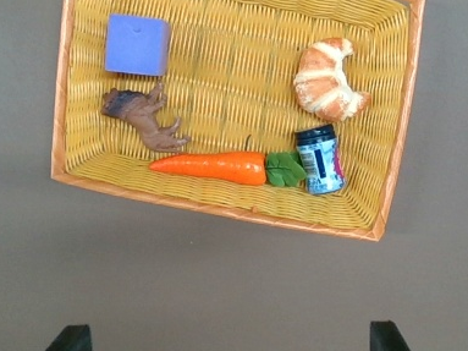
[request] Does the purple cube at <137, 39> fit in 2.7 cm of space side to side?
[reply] No
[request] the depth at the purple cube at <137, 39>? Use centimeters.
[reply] 51.3 cm
